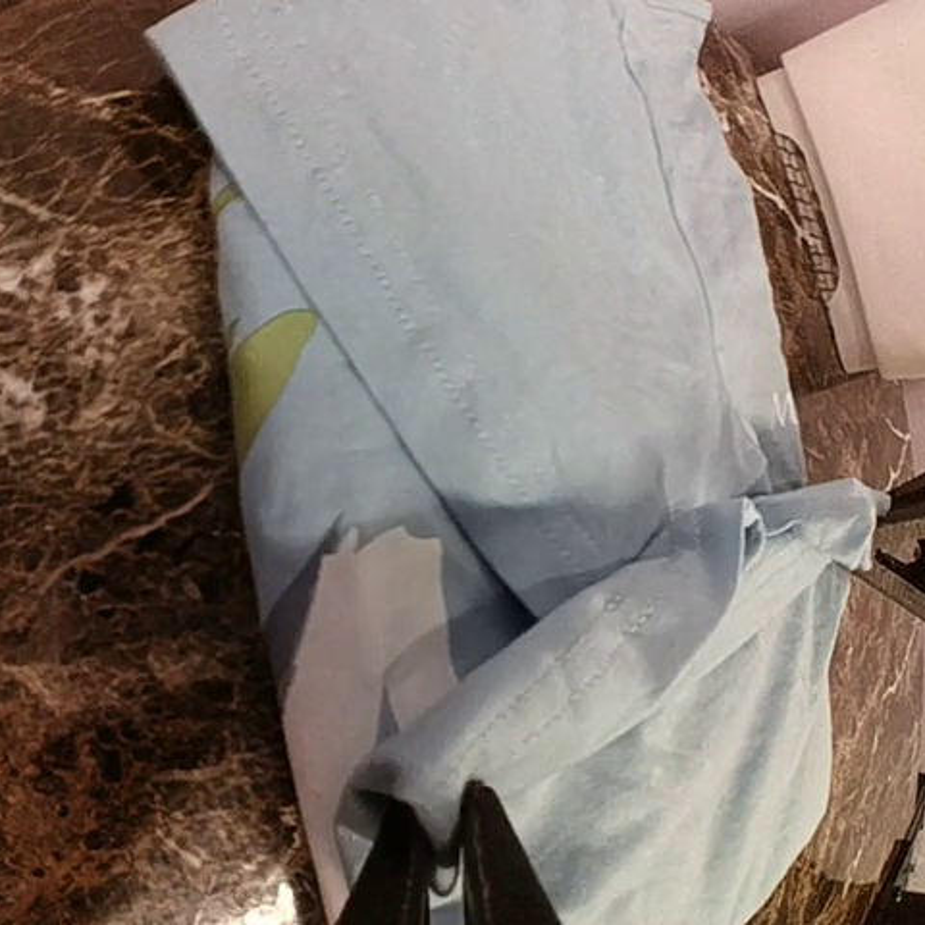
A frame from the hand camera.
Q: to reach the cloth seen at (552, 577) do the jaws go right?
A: yes
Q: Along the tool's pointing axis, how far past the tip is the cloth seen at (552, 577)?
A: 0.059m
